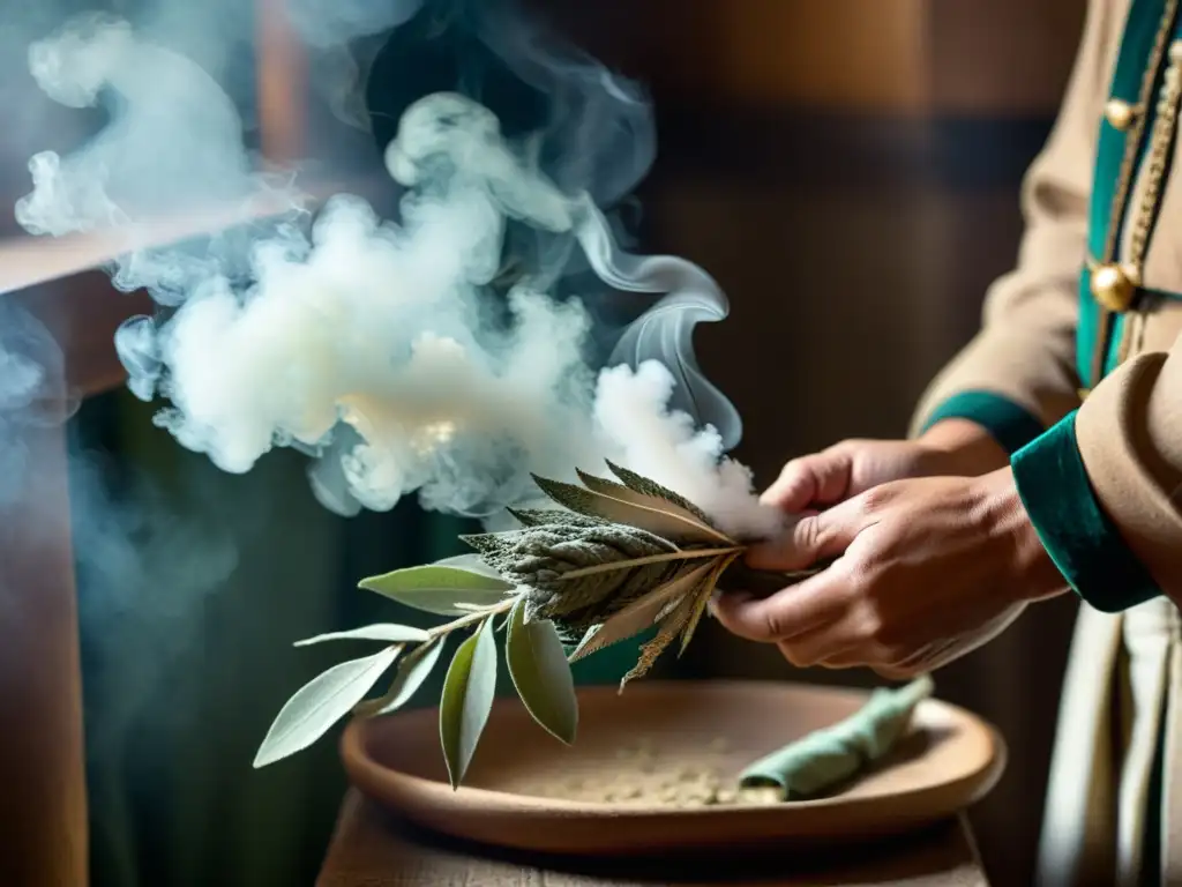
What's the distance from my viewpoint to the dried sage leaf located at column 570, row 559? I need it in cm.
Answer: 89.5 cm
Report the depth value at the teal cuff located at column 1077, row 522. I need it in cm.
Answer: 89.6 cm
Is the surface at column 267, row 693 at a shallower depth than the surface at column 110, row 66? True or false?
Answer: false
what is distance of the surface at column 27, row 120 to the camera
I need it in cm.
Answer: 105.4 cm
please estimate depth for the surface at column 249, row 255
I need it in cm.
Answer: 104.0 cm
